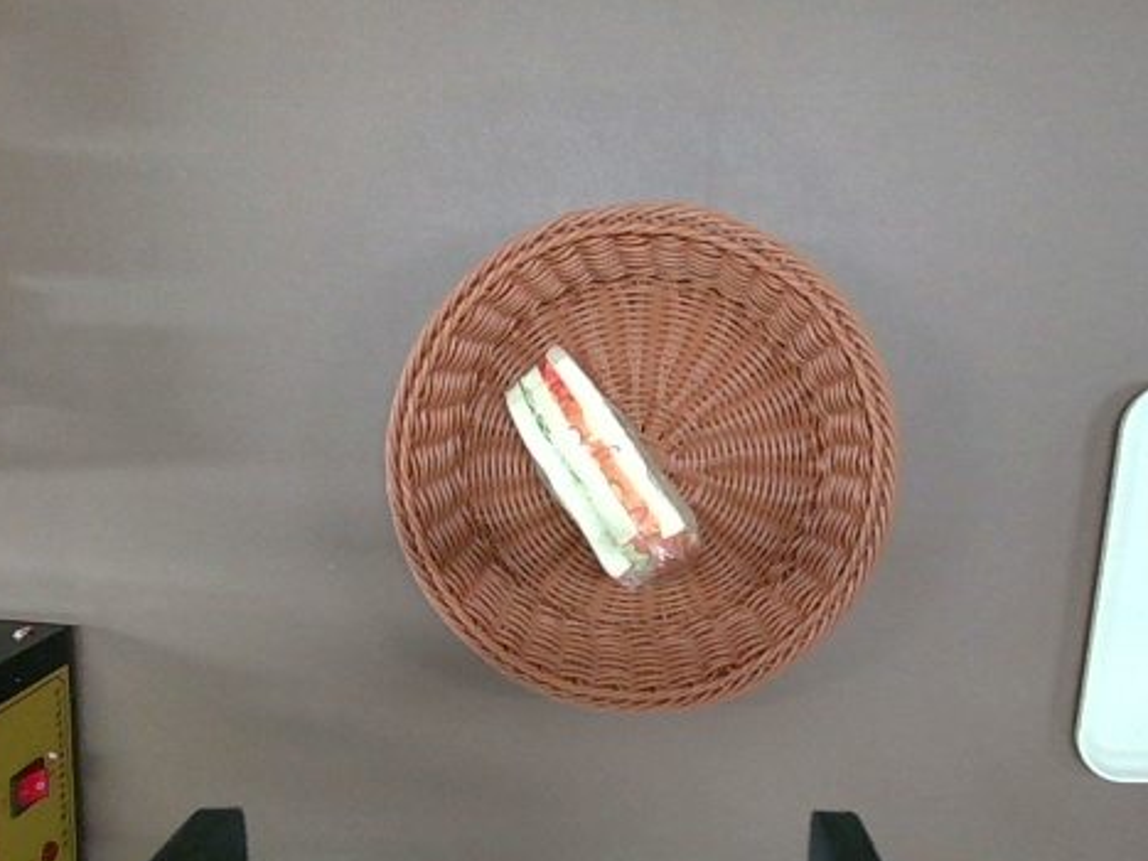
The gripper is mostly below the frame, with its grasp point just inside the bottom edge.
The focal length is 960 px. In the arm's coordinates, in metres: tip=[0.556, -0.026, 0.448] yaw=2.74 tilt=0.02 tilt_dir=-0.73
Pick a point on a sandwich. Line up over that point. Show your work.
Sandwich: pixel (601, 468)
Spot straight below the gripper: (591, 519)
Gap right in the picture ≈ 0.005 m
Gap up in the picture ≈ 0.024 m
Picture right, in the arm's axes = (cos(yaw), sin(yaw)) = (cos(2.74), sin(2.74)) = (-0.920, 0.391)
Picture up, in the arm's axes = (-sin(yaw), cos(yaw)) = (-0.391, -0.920)
Move = gap right * picture right + gap up * picture up = 0.005 * (-0.920, 0.391) + 0.024 * (-0.391, -0.920) = (-0.014, -0.020) m
Target = tip + move = (0.556, -0.026) + (-0.014, -0.020) = (0.542, -0.046) m
Distance to move = sqrt((-0.014)^2 + (-0.020)^2) = 0.024 m
Lined up already (within 0.02 m)? 0.024 >= 0.02, so no
